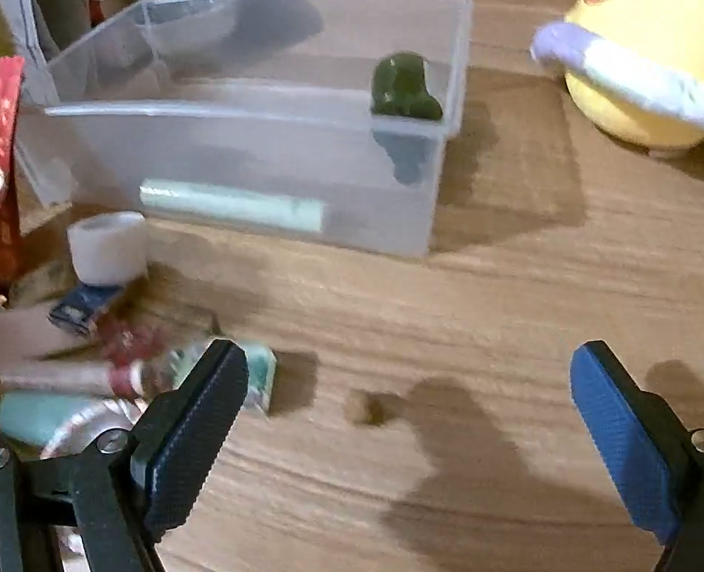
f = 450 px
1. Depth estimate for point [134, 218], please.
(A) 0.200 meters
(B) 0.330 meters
(A)
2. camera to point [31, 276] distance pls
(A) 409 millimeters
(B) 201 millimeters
(B)
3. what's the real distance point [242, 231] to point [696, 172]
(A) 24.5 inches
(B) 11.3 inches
(B)
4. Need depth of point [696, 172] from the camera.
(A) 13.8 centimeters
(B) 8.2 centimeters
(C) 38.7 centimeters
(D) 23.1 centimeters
(D)
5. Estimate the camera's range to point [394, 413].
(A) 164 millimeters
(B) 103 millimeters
(A)
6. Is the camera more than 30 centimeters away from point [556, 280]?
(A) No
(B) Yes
(A)
